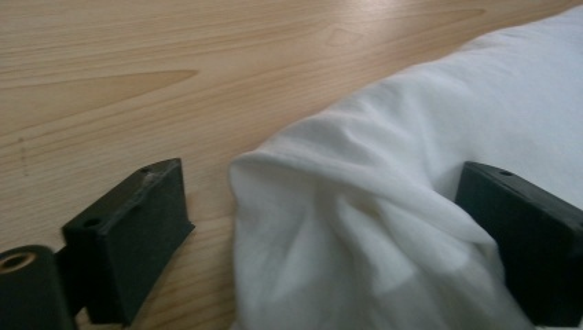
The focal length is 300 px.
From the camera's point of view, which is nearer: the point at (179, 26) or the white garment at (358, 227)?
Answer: The white garment at (358, 227).
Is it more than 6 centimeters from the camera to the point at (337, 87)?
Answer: Yep.
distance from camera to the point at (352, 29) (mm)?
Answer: Approximately 156 millimeters.
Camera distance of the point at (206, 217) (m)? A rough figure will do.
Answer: Approximately 0.09 meters.
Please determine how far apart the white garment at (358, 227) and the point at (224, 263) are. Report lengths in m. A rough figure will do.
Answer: Approximately 0.04 meters.
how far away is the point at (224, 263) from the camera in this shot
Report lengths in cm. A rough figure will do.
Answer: Approximately 9 centimeters.
